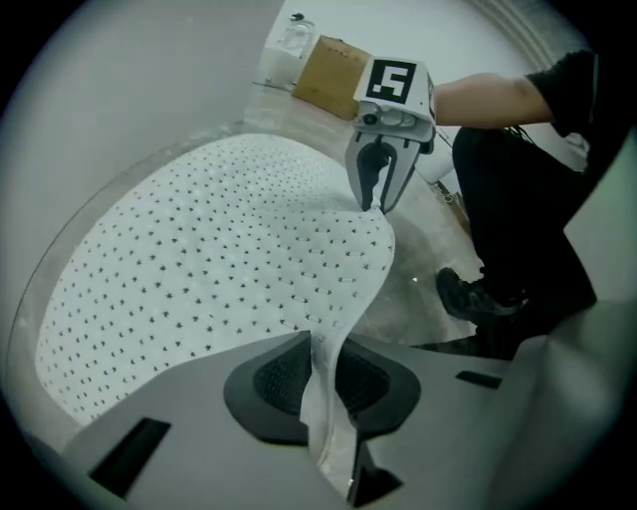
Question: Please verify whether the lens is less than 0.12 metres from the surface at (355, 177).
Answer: No

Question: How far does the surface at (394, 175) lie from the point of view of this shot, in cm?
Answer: Approx. 16.5 centimetres

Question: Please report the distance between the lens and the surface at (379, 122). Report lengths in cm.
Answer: Approx. 14.6 centimetres

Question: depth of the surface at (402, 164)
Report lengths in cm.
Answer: Approx. 15.3 centimetres

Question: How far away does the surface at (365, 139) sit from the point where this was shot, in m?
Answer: Approx. 0.170 metres

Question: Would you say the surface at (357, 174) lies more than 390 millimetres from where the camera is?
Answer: No

